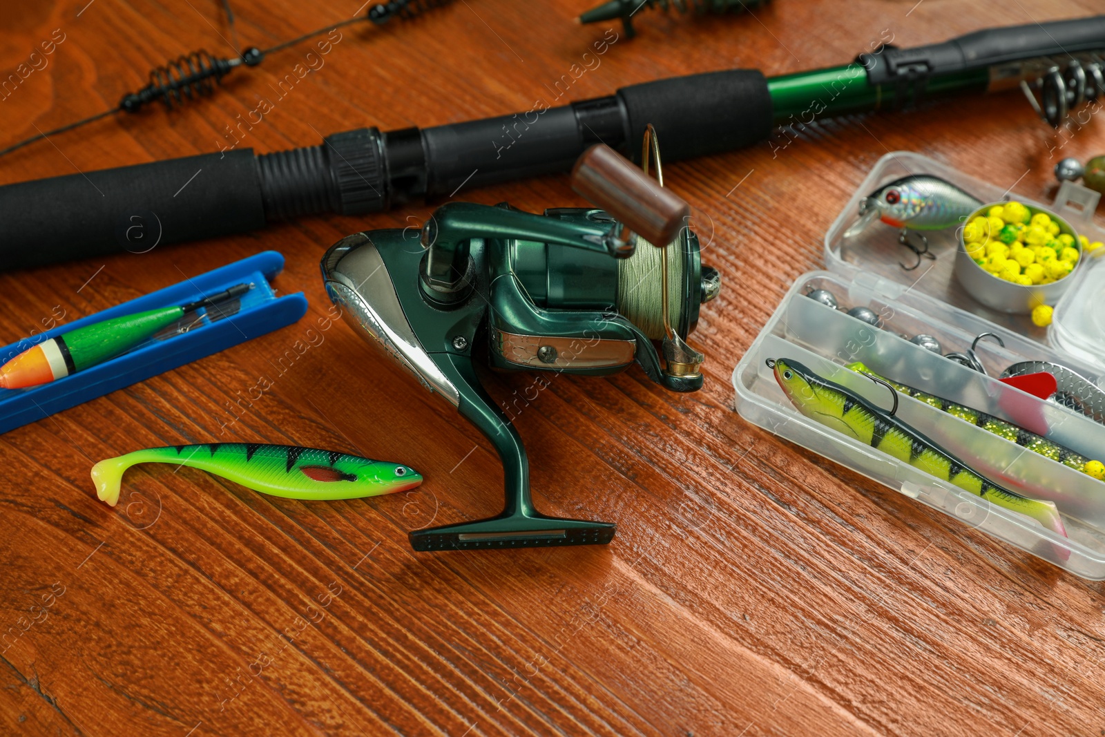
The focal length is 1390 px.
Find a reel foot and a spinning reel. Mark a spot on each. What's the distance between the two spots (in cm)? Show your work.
Reel foot: at (513, 534), depth ≈ 42.5 cm
Spinning reel: at (530, 311), depth ≈ 42.3 cm
Offset across the image ≈ 6.8 cm
Depth offset = 42.5 − 42.3 = 0.2 cm
Distance = √(offset across the image² + depth offset²) = √(6.8² + 0.2²) = 6.8 cm
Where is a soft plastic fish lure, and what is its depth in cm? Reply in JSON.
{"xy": [268, 470], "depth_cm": 43.8}
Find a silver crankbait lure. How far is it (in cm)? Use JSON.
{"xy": [915, 209], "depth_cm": 49.0}
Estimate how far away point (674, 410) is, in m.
0.464
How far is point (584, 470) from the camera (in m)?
0.451
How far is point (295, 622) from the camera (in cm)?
42.1
